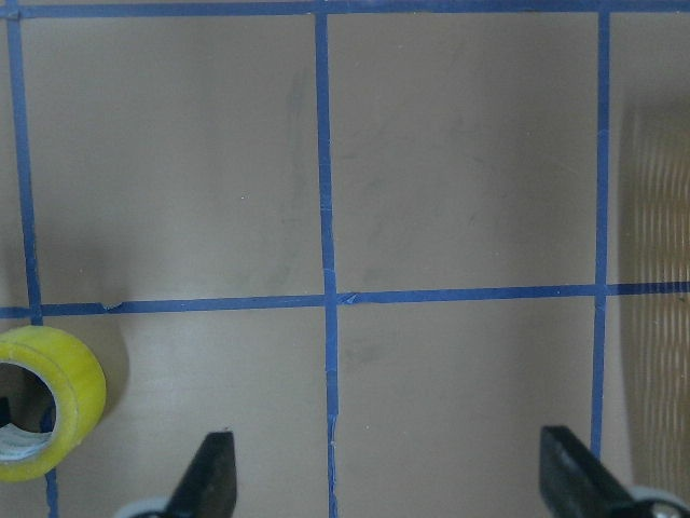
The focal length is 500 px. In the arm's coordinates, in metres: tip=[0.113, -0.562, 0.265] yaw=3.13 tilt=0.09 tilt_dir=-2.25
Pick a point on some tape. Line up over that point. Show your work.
Tape: at (46, 351)
Where the gripper would land: (344, 314)
Offset right in the picture ≈ -0.229 m
Offset up in the picture ≈ -0.016 m
Picture right, in the arm's axes = (cos(yaw), sin(yaw)) = (cos(3.13), sin(3.13)) = (-1.000, 0.012)
Picture up, in the arm's axes = (-sin(yaw), cos(yaw)) = (-0.012, -1.000)
Move = offset right × picture right + offset up × picture up = -0.229 × (-1.000, 0.012) + (-0.016) × (-0.012, -1.000) = (0.229, 0.013) m
Goal = tip + move = (0.113, -0.562) + (0.229, 0.013) = (0.342, -0.549) m
Distance to move = √(0.229² + 0.013²) = 0.229 m
Lined up before the move (within 0.02 m)? 0.229 ≥ 0.02, so no
